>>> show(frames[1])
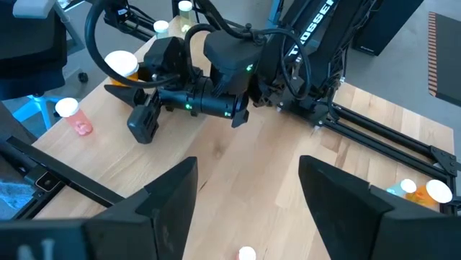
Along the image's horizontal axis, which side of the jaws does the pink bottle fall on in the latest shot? left
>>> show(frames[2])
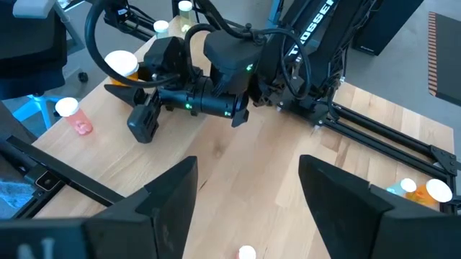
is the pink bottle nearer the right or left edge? left
